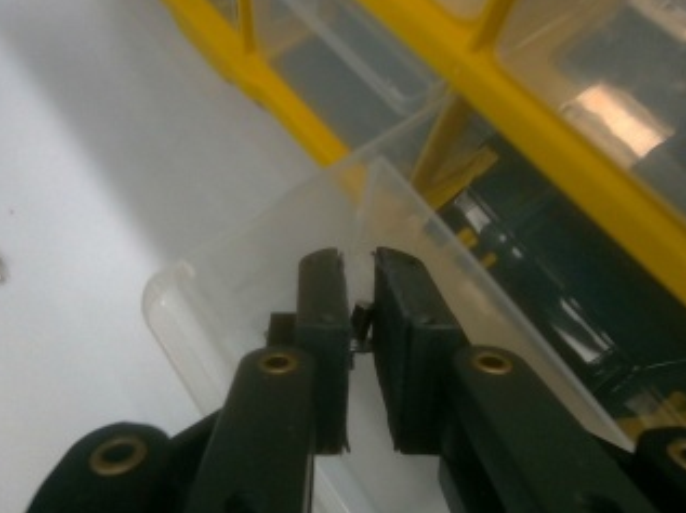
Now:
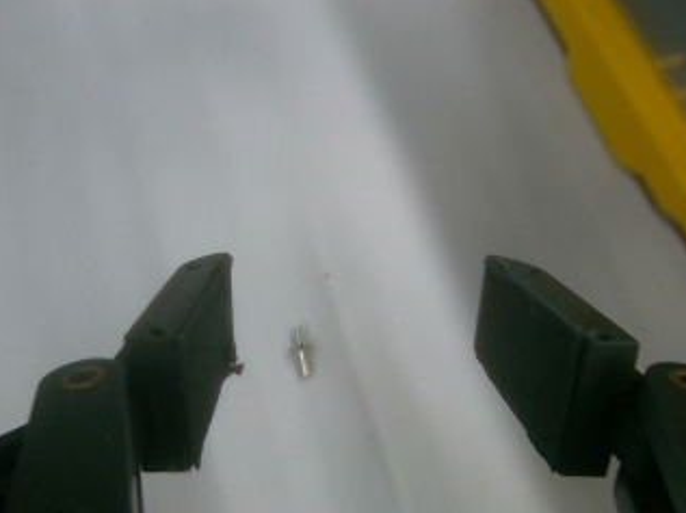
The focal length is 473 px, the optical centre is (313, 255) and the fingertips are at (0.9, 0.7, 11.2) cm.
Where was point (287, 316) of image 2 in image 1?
out of view
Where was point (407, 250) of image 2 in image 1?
[73, 179]
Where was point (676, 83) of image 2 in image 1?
[214, 0]
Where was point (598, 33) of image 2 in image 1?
out of view
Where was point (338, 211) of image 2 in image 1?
[16, 166]
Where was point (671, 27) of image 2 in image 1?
out of view
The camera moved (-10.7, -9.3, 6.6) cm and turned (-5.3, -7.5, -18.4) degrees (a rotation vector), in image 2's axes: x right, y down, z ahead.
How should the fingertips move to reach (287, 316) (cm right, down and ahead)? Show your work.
Same point in image 1: out of view, so can't triangulate
Estimated depth: about 17.2 cm
Right of the camera = (x - centre x) * depth / focal length = (287 - 313) * 17.2 / 473 = -0.9 cm
Down from the camera = (y - centre y) * depth / focal length = (316 - 255) * 17.2 / 473 = 2.2 cm
Offset = (right, down, depth) - fingertips = (-0.9, 2.2, 17.2) - (0.9, 0.7, 11.2) = (-1.8, 1.5, 6.0) cm
Would the fingertips close on that exact spot? no
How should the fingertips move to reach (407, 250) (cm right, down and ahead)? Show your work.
Same point in image 1: (73, 179)
Lens distortion: small
With the camera's turn undone = (73, 179) rotated by (5.3, 7.5, 18.4) degrees = (182, 78)
Parallax in x = 182 - 407 = -225 px
Pixels from centre = 182 - 313 = -131 px
Depth = (focal length * move right - pixels from centre * move ahead) / parallax = (473 * (-10.7) - (-131) * 6.6) / (-225) = (-5061.1 - (-864.6)) / (-225) = -4196.5 / (-225) = 18.7 cm
Right of the camera = (x - centre x) * depth / focal length = (407 - 313) * 18.7 / 473 = 3.7 cm
Down from the camera = (y - centre y) * depth / focal length = (250 - 255) * 18.7 / 473 = -0.2 cm
Offset = (right, down, depth) - fingertips = (3.7, -0.2, 18.7) - (0.9, 0.7, 11.2) = (2.8, -0.9, 7.5) cm
Would the fingertips close on that exact spot? no
